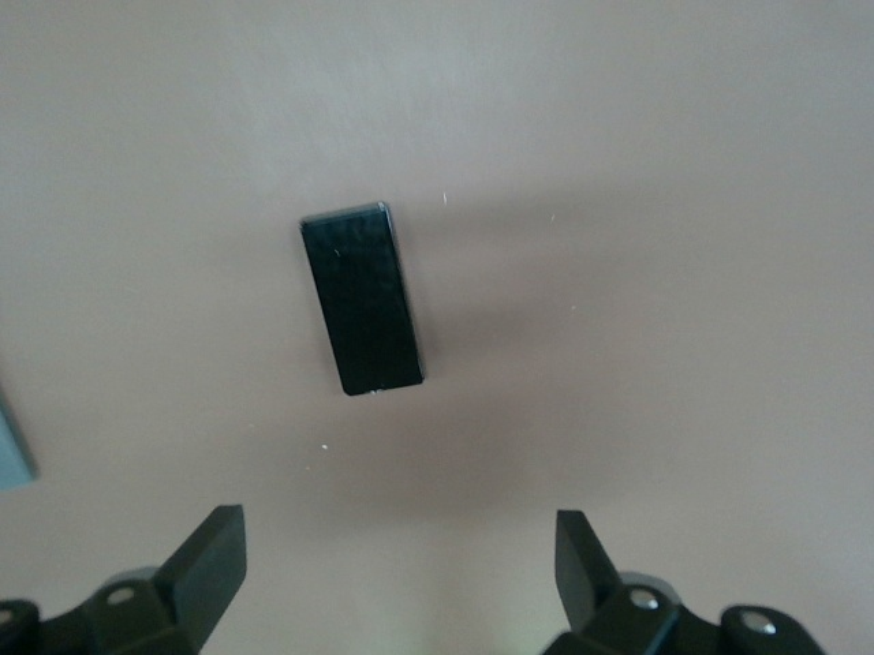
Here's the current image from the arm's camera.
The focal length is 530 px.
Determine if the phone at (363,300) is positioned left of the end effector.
yes
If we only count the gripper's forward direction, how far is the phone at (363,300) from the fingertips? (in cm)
~27.8 centimetres
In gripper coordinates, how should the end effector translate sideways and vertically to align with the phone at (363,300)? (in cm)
4.9 centimetres to the left, then 5.2 centimetres up
